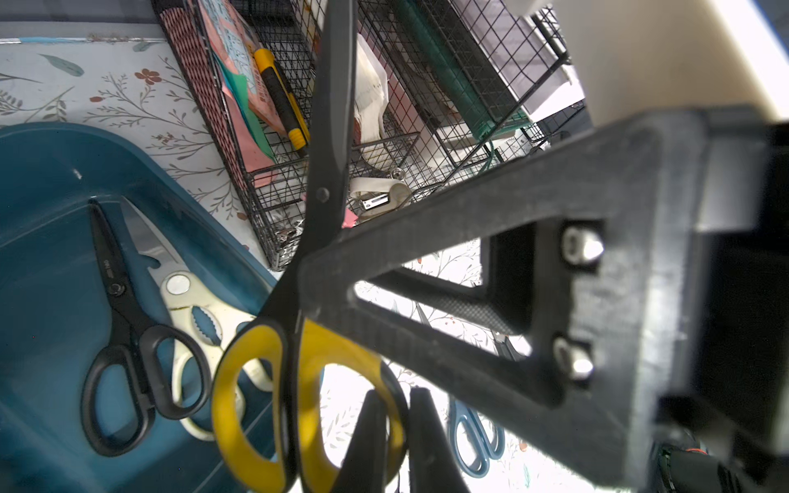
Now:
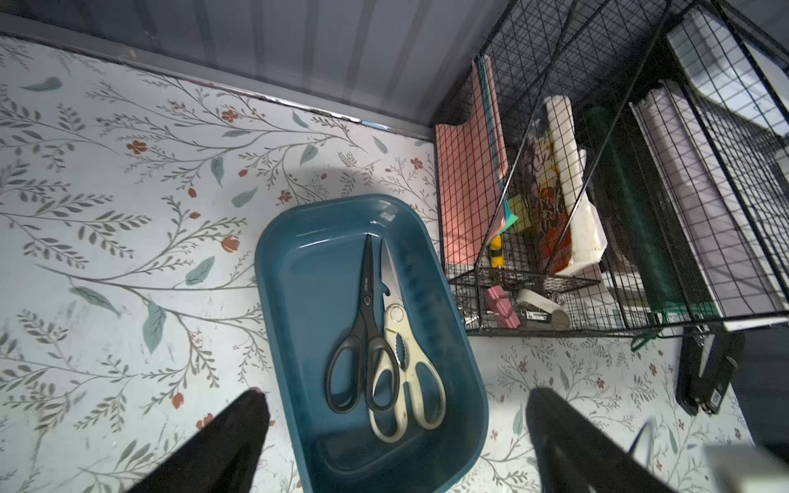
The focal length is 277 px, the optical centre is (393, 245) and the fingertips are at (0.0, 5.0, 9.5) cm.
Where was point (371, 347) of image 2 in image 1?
[145, 345]
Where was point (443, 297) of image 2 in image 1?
[220, 238]
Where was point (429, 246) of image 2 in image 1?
[164, 179]
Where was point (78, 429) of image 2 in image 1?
out of view
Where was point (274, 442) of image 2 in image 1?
out of view
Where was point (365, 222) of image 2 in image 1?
[70, 183]
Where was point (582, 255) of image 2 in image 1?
[363, 99]
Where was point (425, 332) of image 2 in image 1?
[236, 286]
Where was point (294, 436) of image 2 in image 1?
out of view
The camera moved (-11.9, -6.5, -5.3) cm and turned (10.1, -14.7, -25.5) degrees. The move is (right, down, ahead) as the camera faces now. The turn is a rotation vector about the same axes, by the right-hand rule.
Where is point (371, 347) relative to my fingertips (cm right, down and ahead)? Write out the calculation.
In image 1: (145, 345)
Lens distortion: small
With the camera's turn undone = (145, 345) rotated by (-10.1, 14.7, 25.5) degrees = (218, 289)
Parallax in x = 218 - 371 = -153 px
Pixels from centre = 218 - 393 = -175 px
Depth = (focal length * move right - pixels from centre * move ahead) / parallax = (277 * (-11.9) - (-175) * (-5.3)) / (-153) = (-3296.3 - 927.5) / (-153) = -4223.8 / (-153) = 27.6 cm
Right of the camera: about -2.2 cm
Down from the camera: about 9.5 cm
Offset = (right, down, depth) - fingertips = (-2.2, 9.5, 27.6) - (0.0, 5.0, 9.5) = (-2.2, 4.5, 18.1) cm
Would the fingertips close on that exact spot? no
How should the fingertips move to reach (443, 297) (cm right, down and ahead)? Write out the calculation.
In image 1: (220, 238)
Lens distortion: small
With the camera's turn undone = (220, 238) rotated by (-10.1, 14.7, 25.5) degrees = (313, 233)
Parallax in x = 313 - 443 = -130 px
Pixels from centre = 313 - 393 = -80 px
Depth = (focal length * move right - pixels from centre * move ahead) / parallax = (277 * (-11.9) - (-80) * (-5.3)) / (-130) = (-3296.3 - 424) / (-130) = -3720.3 / (-130) = 28.6 cm
Right of the camera: about 5.1 cm
Down from the camera: about 5.0 cm
Offset = (right, down, depth) - fingertips = (5.1, 5.0, 28.6) - (0.0, 5.0, 9.5) = (5.1, 0.0, 19.1) cm
Would the fingertips close on that exact spot? no
